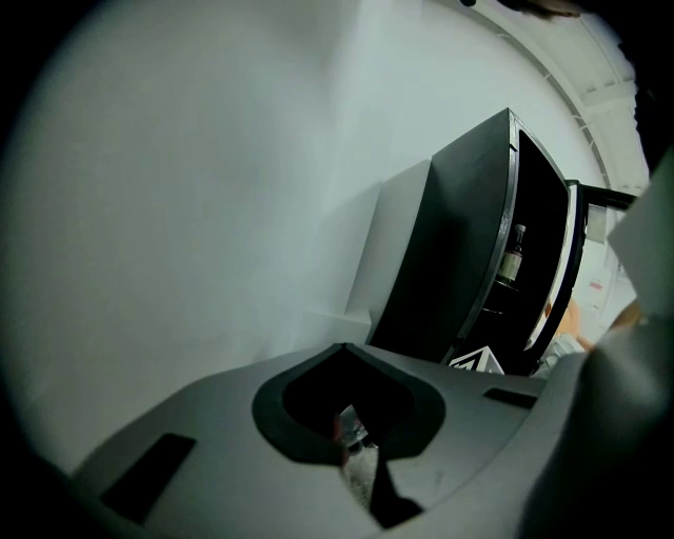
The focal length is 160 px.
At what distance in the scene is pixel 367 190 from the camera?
1.492 ft

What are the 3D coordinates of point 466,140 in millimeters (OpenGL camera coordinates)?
(346, 351, -296)

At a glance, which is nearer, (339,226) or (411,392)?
(411,392)

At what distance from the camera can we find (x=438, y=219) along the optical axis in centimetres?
40.8

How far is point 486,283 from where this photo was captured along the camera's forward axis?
0.747ft

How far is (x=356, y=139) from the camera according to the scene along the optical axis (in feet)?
1.364

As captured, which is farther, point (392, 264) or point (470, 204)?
point (392, 264)

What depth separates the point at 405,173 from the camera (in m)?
0.505

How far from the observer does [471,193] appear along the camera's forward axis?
0.285 meters

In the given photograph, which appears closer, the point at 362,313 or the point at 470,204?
the point at 470,204

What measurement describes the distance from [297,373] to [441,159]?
0.651m

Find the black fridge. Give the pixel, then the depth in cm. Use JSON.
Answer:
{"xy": [464, 264], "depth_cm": 28.4}

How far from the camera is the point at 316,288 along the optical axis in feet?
1.721

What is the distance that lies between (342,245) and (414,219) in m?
0.294

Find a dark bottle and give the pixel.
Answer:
(512, 256)

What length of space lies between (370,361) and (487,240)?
12.51 inches

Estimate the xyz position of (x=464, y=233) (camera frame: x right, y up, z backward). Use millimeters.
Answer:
(279, 78, -298)

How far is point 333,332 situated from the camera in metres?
0.545

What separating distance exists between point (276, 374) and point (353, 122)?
24.21 inches
